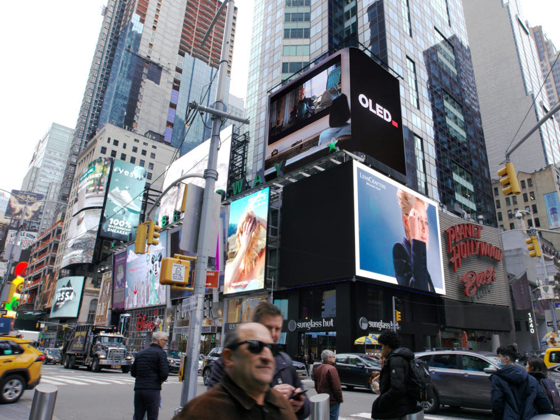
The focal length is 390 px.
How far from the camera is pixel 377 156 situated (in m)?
37.9

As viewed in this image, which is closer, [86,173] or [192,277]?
[192,277]

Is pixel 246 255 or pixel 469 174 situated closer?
pixel 246 255

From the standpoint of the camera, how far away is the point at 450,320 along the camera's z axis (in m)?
36.5

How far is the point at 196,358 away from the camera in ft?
24.2

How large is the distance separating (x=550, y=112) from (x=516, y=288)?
4008 centimetres

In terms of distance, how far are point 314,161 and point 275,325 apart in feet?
112

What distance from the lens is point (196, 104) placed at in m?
10.6

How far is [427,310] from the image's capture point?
118 feet

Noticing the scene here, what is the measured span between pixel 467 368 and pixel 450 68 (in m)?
68.0

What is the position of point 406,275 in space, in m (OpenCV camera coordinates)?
(10.43, 5.39, 32.64)

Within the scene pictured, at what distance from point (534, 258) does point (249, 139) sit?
4460 cm

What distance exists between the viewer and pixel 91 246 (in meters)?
75.9

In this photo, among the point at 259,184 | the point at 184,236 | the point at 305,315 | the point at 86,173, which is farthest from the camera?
the point at 86,173

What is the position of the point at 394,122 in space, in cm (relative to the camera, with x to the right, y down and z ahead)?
(1219, -931, 4189)

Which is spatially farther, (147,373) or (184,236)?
(184,236)

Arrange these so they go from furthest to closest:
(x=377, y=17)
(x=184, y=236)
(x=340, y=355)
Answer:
(x=377, y=17) > (x=340, y=355) > (x=184, y=236)

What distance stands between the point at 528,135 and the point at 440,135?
161 ft

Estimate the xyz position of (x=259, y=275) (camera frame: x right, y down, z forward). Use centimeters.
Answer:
(-179, 571, 3428)

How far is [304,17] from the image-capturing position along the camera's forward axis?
204 ft

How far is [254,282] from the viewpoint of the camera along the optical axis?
114ft

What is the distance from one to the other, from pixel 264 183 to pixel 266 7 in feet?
148

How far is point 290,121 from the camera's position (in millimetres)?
42405
